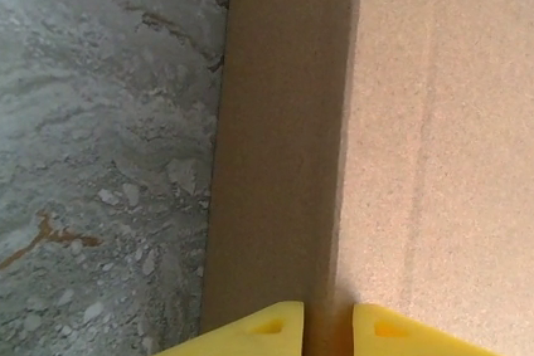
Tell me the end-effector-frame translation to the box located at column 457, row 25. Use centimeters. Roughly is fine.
3 cm to the right / 5 cm up / 5 cm forward
